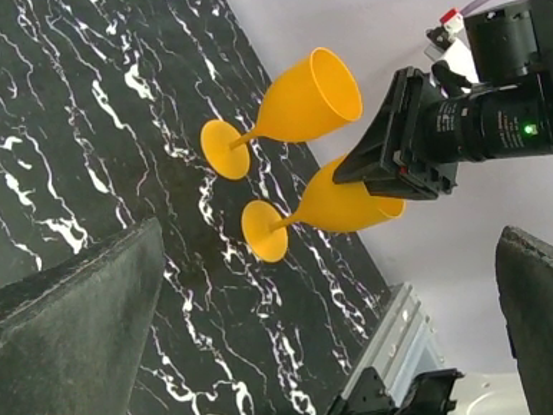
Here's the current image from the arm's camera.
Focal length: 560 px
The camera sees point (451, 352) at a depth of 87.9 centimeters.
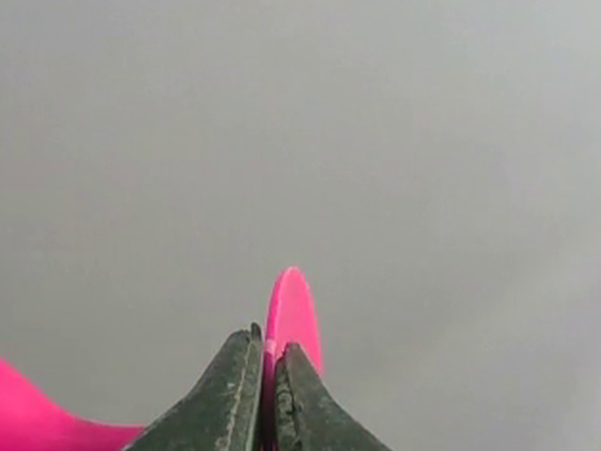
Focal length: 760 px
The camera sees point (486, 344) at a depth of 102.5 centimeters.
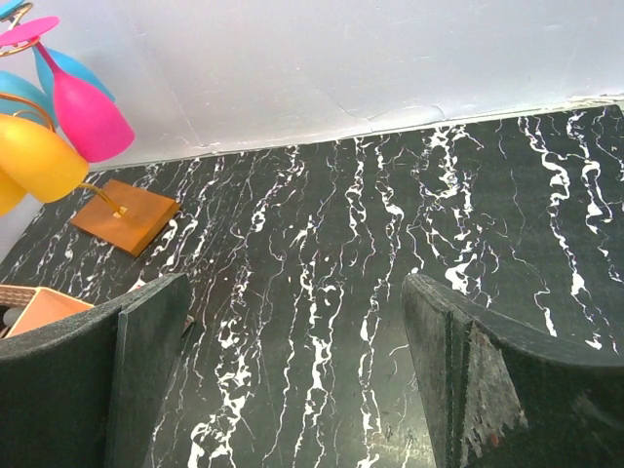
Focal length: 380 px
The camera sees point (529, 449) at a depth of 7.0 centimeters.
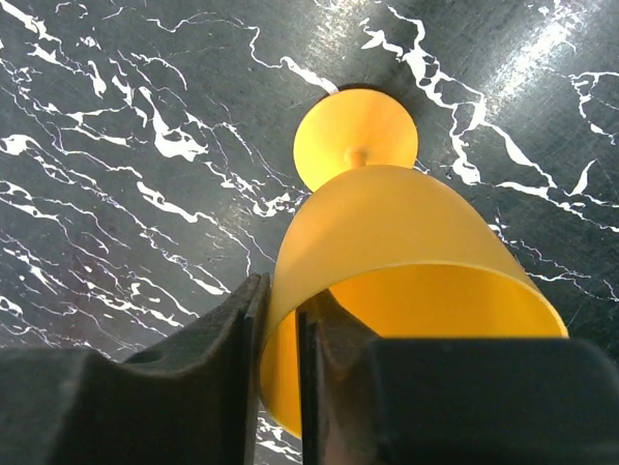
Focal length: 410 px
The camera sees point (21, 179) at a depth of 32.9 centimeters.
